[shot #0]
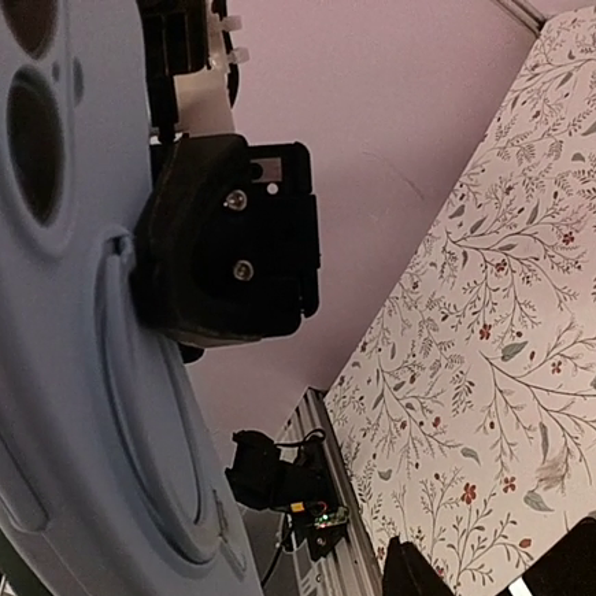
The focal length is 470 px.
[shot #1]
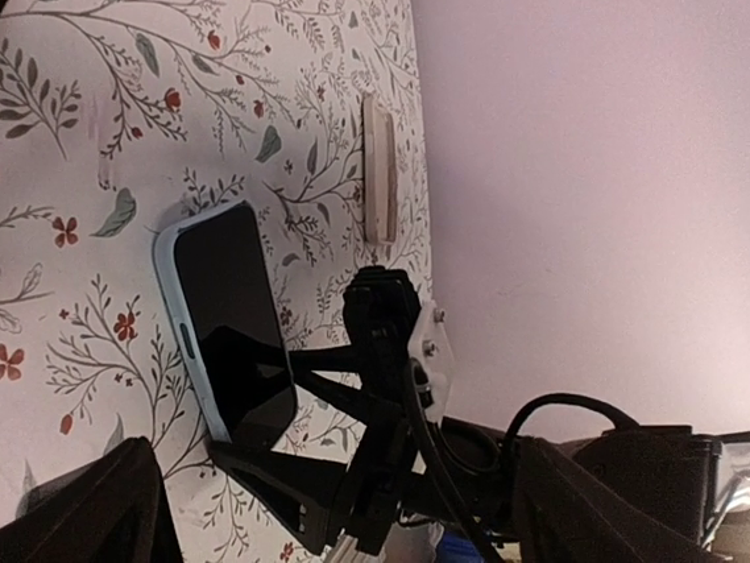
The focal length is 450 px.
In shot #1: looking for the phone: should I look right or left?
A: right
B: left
B
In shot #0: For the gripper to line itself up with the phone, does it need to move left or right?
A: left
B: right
B
